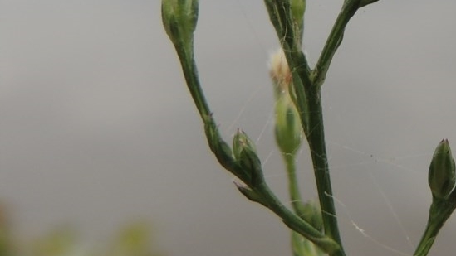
### Depth to the green stem @ (232, 164), please.
6.3 centimeters

### How far away does the surface at (313, 129) sit from the point where this was shot?
6.3 centimeters

### how about the surface at (311, 94), is it farther than 10 centimeters from the camera
True or false?
false

### How far do you reckon the surface at (313, 129) is from the green stem @ (232, 164)?
0.4 centimeters

